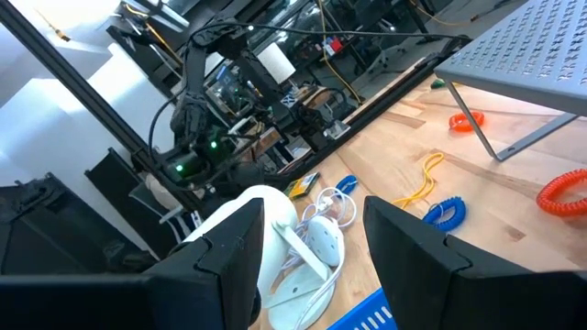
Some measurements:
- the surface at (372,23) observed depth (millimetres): 3936
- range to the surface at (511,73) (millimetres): 215
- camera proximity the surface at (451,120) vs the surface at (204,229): surface at (204,229)
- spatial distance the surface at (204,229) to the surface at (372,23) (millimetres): 4257
